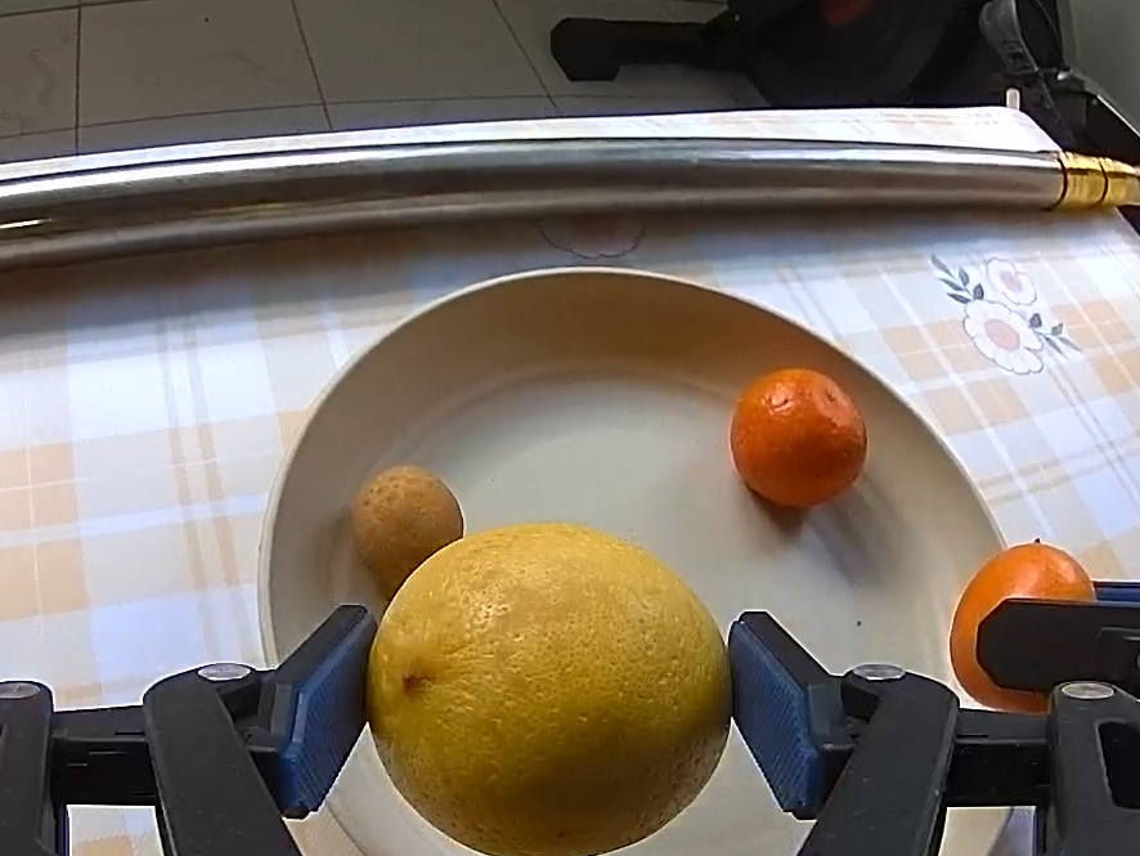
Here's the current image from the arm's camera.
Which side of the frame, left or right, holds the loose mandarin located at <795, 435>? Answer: right
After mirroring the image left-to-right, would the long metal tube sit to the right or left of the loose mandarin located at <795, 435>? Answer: right
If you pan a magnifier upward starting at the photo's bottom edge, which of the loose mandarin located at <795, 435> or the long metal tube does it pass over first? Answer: the loose mandarin
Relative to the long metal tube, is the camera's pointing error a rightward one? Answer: yes
